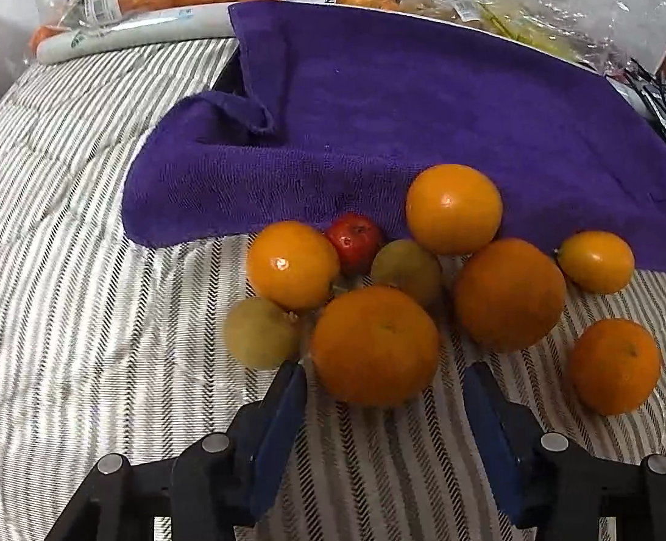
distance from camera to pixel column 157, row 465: 74 mm
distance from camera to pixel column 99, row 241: 153 mm
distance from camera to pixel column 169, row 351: 129 mm
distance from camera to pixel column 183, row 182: 138 mm
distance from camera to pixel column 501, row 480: 70 mm
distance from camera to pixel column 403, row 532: 98 mm
